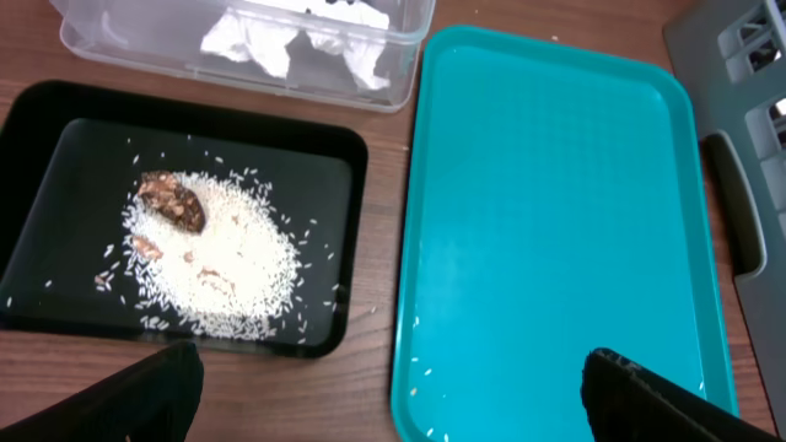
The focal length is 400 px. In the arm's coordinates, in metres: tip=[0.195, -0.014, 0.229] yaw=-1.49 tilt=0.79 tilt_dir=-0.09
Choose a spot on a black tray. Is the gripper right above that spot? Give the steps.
Black tray: pixel (69, 173)
Going straight down, the gripper lands at: (342, 354)
Error right in the picture ≈ -0.229 m
Error up in the picture ≈ 0.138 m
Picture right, in the arm's axes = (cos(yaw), sin(yaw)) = (cos(-1.49), sin(-1.49)) = (0.081, -0.997)
Picture up, in the arm's axes = (-sin(yaw), cos(yaw)) = (0.997, 0.081)
Move = error right * picture right + error up * picture up = -0.229 * (0.081, -0.997) + 0.138 * (0.997, 0.081) = (0.119, 0.239) m
New position = tip + move = (0.195, -0.014) + (0.119, 0.239) = (0.314, 0.225) m
Length of the move = sqrt(0.119^2 + 0.239^2) = 0.267 m
Lined up (within 0.02 m)? 0.267 >= 0.02, so no
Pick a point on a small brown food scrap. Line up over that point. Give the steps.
Small brown food scrap: pixel (167, 197)
Going straight down, the gripper lands at: (342, 354)
Error right in the picture ≈ -0.141 m
Error up in the picture ≈ 0.115 m
Picture right, in the arm's axes = (cos(yaw), sin(yaw)) = (cos(-1.49), sin(-1.49)) = (0.081, -0.997)
Picture up, in the arm's axes = (-sin(yaw), cos(yaw)) = (0.997, 0.081)
Move = error right * picture right + error up * picture up = -0.141 * (0.081, -0.997) + 0.115 * (0.997, 0.081) = (0.103, 0.150) m
New position = tip + move = (0.195, -0.014) + (0.103, 0.150) = (0.298, 0.136) m
Length of the move = sqrt(0.103^2 + 0.150^2) = 0.182 m
Lined up to begin with (within 0.02 m)? 0.182 >= 0.02, so no
